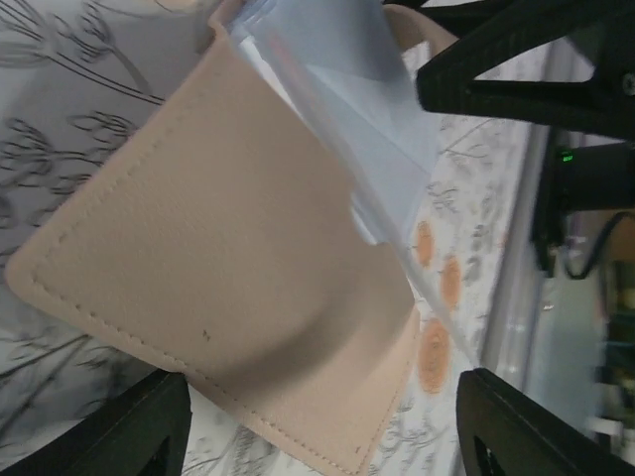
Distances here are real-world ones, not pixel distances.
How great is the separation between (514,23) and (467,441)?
0.111 meters

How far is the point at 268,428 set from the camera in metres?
0.107

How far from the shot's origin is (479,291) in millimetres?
270

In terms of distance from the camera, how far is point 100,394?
0.282 feet

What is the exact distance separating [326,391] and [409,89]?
0.423ft

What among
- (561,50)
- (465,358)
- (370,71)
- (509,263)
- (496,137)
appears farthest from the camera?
(561,50)

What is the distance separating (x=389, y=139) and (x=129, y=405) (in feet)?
0.453

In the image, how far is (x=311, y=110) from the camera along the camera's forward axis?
13.3 cm

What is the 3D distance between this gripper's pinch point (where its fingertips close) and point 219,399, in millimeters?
24

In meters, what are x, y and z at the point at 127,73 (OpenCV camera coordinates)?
(-0.041, -0.035, 0.091)

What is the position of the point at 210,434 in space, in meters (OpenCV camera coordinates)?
(-0.027, 0.049, 0.107)

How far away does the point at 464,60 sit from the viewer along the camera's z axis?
130 mm

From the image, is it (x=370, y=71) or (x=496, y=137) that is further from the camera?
(x=496, y=137)

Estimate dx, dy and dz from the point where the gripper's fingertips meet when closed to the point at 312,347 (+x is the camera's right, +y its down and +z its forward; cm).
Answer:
(-0.3, -0.5, 2.1)

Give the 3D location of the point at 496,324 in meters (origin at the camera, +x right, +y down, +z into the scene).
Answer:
(0.124, 0.060, 0.297)

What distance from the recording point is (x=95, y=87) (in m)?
0.085

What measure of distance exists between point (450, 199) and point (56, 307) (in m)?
0.201

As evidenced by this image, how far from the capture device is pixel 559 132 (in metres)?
0.423

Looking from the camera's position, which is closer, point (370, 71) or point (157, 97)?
point (157, 97)

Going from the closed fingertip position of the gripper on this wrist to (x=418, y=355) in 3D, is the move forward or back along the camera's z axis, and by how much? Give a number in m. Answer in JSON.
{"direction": "forward", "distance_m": 0.105}

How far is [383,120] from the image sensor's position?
0.170 meters

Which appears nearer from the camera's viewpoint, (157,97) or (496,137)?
(157,97)

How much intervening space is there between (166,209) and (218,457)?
0.066 meters

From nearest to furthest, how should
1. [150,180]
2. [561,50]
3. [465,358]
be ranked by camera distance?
[150,180], [465,358], [561,50]

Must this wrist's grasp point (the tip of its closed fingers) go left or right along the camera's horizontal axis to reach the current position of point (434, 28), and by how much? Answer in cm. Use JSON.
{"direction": "right", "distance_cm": 4.5}

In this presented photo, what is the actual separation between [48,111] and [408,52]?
0.160 m

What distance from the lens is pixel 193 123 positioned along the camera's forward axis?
91mm
